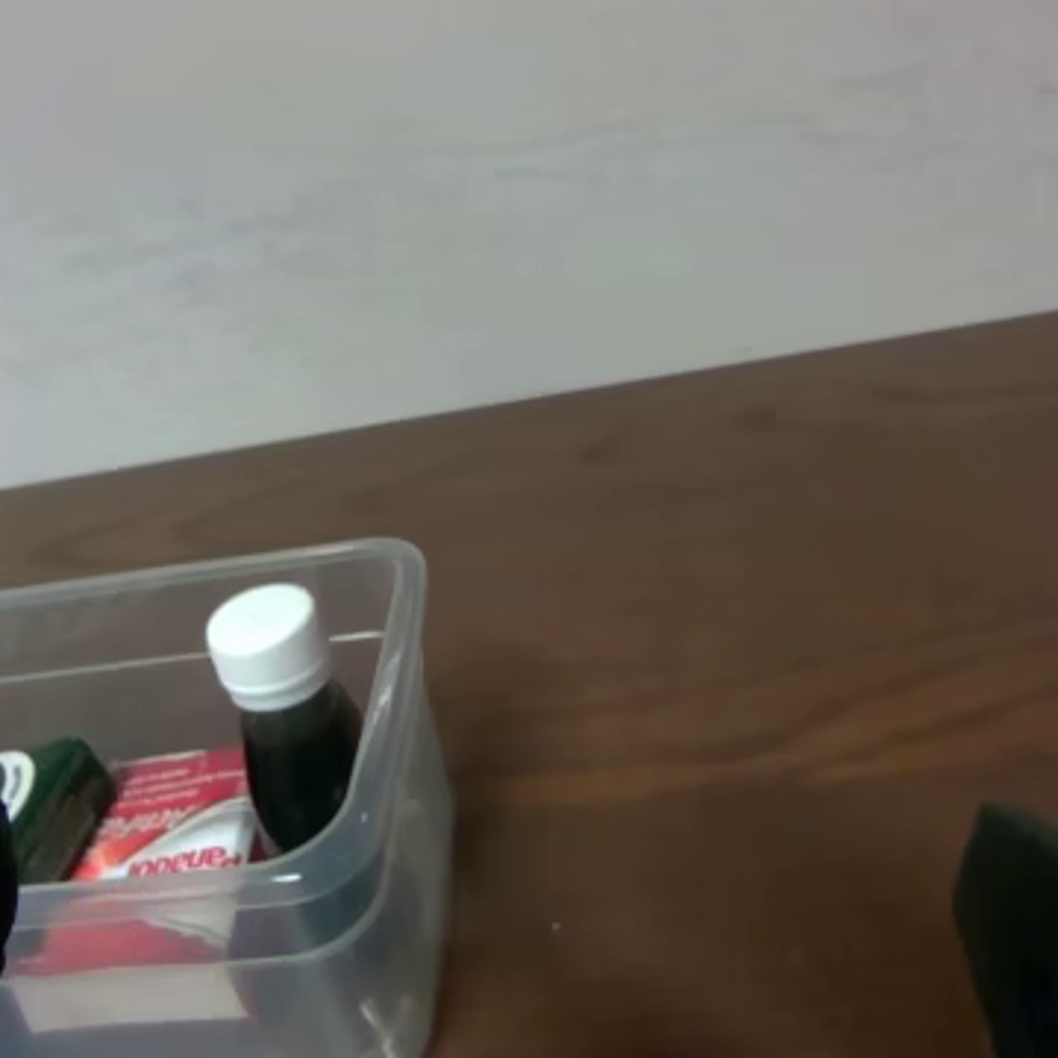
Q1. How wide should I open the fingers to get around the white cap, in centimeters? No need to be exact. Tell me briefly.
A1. Looks like 3 centimetres.

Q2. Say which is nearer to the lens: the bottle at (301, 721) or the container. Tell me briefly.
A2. Should be the bottle.

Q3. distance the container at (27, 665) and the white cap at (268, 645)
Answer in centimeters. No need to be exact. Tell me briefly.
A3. Somewhere around 14 centimetres.

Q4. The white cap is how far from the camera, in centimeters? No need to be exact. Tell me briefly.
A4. Looks like 24 centimetres.

